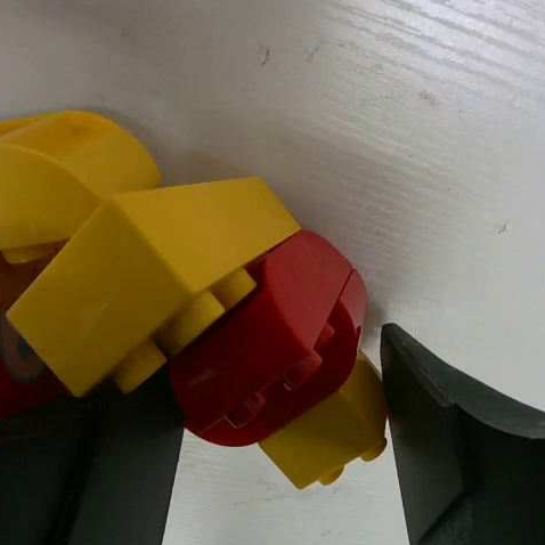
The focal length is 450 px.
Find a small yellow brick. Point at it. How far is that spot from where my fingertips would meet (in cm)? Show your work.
Where the fingertips would meet: at (288, 335), depth ~ 14.9 cm
Small yellow brick: at (331, 431), depth ~ 12.3 cm
Forward = object depth - fingertip depth = 12.3 - 14.9 = -2.6 cm
Right of the fingertips ~ 1.3 cm
Down from the fingertips ~ 2.3 cm
Distance = sqrt(forward**2 + right**2 + down**2) = sqrt((-2.6)**2 + 1.3**2 + 2.3**2) = 3.7 cm
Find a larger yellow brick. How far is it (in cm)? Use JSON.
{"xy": [143, 269], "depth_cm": 7.0}
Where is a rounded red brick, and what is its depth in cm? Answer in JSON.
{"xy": [268, 343], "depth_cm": 8.4}
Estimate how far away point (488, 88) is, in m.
0.118
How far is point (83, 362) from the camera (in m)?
0.076
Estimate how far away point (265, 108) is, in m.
0.119
